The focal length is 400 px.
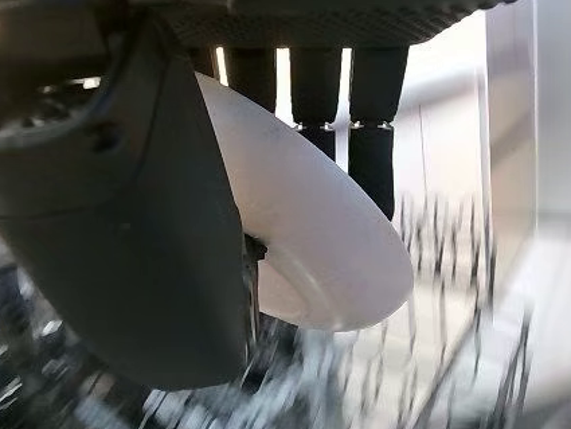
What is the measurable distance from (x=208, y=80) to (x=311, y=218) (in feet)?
0.128

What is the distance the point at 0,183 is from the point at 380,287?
0.086 metres

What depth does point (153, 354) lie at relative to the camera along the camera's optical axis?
71mm

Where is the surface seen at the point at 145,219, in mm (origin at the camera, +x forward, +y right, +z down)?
(53, -18, 1)

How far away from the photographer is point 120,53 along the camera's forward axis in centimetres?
4.7

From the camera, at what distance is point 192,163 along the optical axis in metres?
0.057

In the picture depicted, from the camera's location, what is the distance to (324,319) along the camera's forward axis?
0.113 metres

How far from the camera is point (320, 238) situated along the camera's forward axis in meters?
0.095

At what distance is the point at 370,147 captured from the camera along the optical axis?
5.27 inches

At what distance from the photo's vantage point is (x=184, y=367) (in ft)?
0.245

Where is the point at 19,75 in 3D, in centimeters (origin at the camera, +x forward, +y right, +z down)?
(4.8, -3.2, -1.7)

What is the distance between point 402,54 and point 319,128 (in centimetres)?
4.0

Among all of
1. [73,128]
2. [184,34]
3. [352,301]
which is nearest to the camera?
[73,128]

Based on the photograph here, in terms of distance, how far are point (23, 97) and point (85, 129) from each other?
11 millimetres

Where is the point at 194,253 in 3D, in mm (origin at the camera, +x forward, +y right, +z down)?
(60, -14, 6)

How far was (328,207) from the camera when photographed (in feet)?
0.303

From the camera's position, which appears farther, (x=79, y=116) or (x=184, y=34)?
(x=184, y=34)

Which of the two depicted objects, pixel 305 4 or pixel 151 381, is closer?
pixel 305 4

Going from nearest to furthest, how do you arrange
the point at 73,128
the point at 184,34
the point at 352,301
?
the point at 73,128
the point at 184,34
the point at 352,301

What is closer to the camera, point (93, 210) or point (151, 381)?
point (93, 210)

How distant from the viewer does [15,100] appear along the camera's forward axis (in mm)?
48

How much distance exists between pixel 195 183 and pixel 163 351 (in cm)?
3.2
